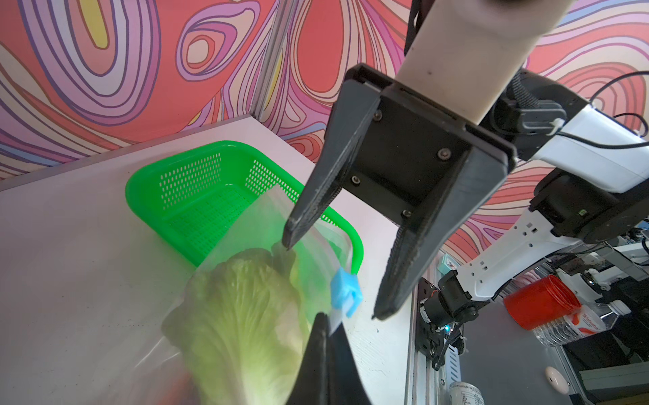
Report the depth value at the surface at (387, 293). Report lengths in centimeters. Roughly is fine. Return JSON.
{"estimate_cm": 9}
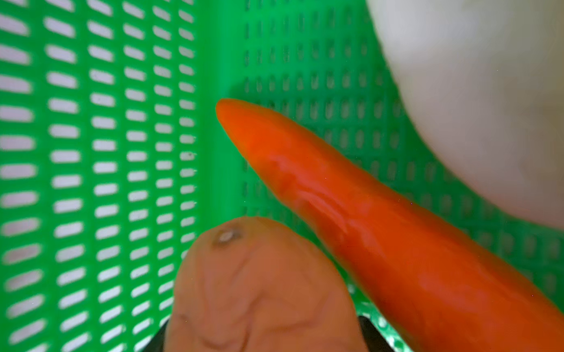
Report the depth value at the surface at (204, 130). Report lengths in centimeters. Roughly is fine. Return JSON.
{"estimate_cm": 13}
